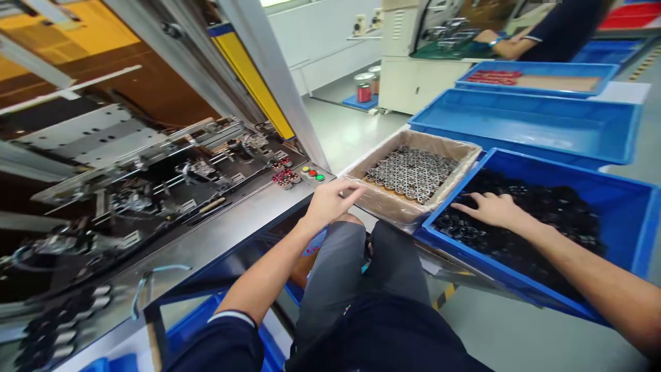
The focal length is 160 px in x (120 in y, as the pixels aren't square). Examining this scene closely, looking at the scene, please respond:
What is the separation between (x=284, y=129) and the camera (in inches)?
17.25

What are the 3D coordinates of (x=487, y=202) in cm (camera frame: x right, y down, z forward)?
(39.6, 5.0, 41.4)

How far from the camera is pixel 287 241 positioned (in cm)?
32.0

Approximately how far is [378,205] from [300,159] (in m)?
0.346

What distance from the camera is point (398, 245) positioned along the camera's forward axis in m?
0.561

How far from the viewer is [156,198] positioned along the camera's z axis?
19.45 inches

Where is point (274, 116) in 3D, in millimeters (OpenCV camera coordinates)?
(-145, -230, 395)

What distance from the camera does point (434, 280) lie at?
97.4 cm

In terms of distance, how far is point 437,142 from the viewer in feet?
1.739

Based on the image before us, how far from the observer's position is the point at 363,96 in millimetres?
2122

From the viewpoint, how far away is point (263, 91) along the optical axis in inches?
13.56

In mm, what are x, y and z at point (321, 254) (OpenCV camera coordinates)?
(-34, 249, 455)

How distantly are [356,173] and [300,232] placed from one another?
30.5 cm

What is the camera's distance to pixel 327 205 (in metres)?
0.318
